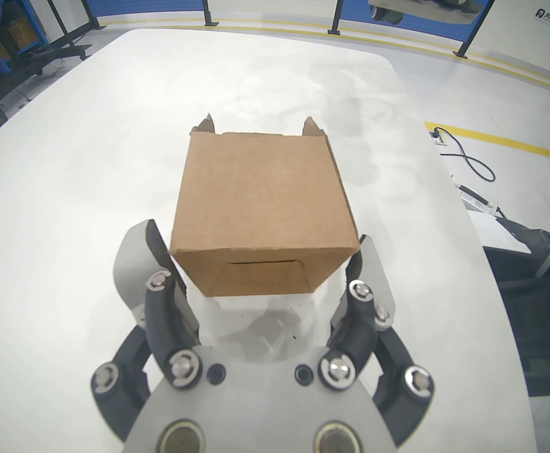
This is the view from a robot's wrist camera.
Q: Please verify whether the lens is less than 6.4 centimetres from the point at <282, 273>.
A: No.
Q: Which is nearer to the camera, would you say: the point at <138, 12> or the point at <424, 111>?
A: The point at <424, 111>.
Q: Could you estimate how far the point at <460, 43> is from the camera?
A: I'd say 200.4 centimetres.
